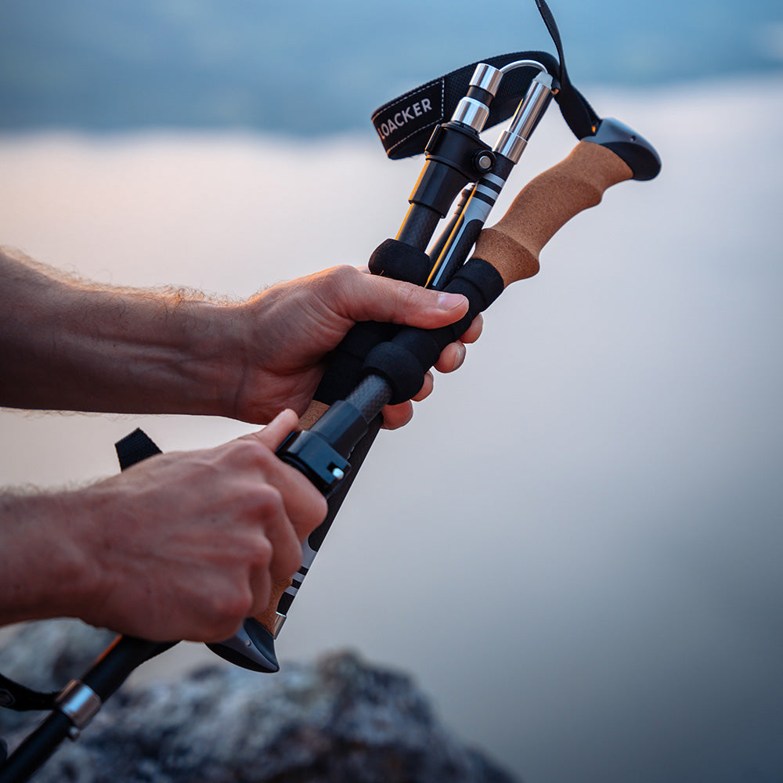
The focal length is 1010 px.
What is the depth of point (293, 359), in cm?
66.0
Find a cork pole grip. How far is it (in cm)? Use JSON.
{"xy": [548, 209], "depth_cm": 62.2}
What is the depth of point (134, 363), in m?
0.684
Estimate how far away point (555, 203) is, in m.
0.623
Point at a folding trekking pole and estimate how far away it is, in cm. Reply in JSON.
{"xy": [406, 266], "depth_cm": 59.2}
